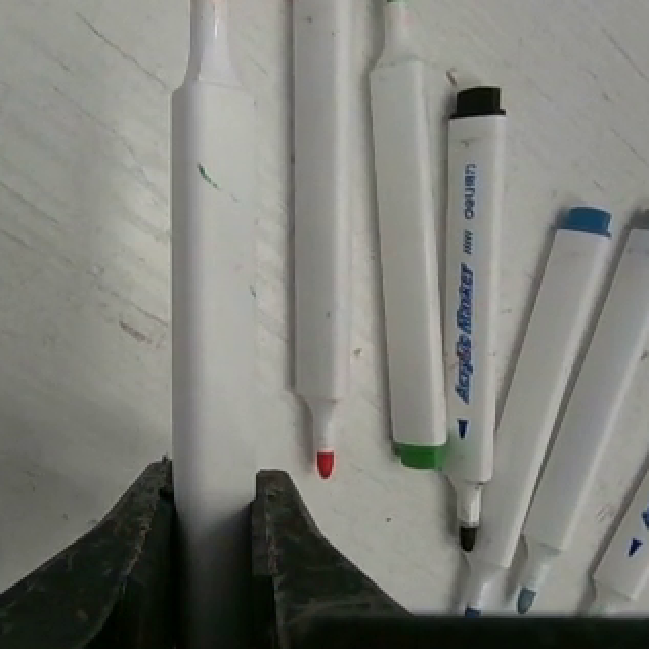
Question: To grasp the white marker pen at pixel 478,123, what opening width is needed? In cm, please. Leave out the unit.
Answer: 1.1

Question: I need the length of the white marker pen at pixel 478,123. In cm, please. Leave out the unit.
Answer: 11.2

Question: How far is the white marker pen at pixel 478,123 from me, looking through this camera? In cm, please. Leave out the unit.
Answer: 18.1

